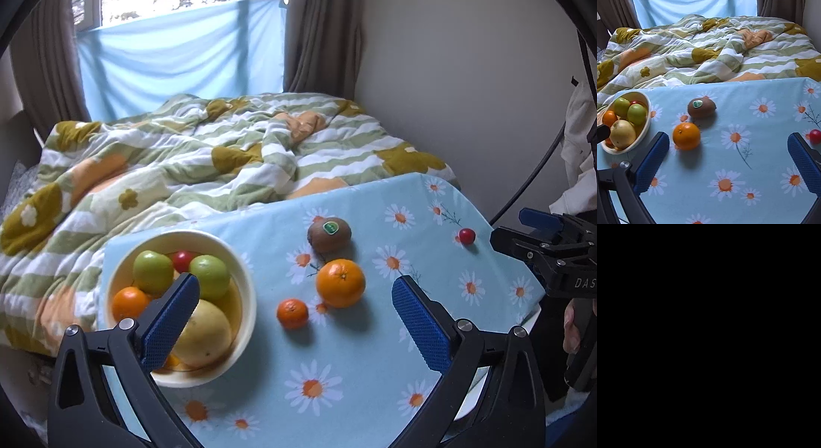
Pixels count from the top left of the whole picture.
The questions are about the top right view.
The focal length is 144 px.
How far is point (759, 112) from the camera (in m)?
0.330
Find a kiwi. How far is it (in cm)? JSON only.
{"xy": [701, 107], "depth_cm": 31.4}
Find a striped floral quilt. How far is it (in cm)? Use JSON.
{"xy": [703, 50], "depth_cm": 76.5}
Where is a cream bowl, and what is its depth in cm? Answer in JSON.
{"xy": [646, 124], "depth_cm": 29.3}
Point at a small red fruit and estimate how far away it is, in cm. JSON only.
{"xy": [816, 136], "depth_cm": 25.2}
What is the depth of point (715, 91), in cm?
38.5
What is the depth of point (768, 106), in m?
0.339
